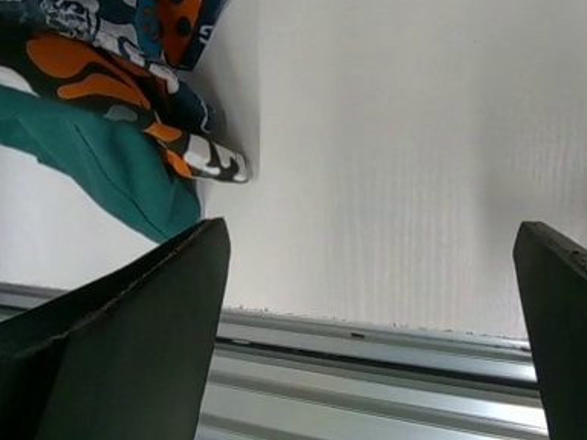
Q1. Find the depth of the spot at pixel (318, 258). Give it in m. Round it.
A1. 0.34

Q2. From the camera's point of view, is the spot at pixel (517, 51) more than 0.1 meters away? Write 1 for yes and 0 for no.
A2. 1

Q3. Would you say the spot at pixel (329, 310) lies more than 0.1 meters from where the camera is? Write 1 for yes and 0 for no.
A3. 1

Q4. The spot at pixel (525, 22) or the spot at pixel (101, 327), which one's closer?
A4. spot at pixel (101, 327)

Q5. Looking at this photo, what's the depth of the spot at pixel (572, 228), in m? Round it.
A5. 0.27

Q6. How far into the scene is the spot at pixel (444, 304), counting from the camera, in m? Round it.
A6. 0.30

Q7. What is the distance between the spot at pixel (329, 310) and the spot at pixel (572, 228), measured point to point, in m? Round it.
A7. 0.14

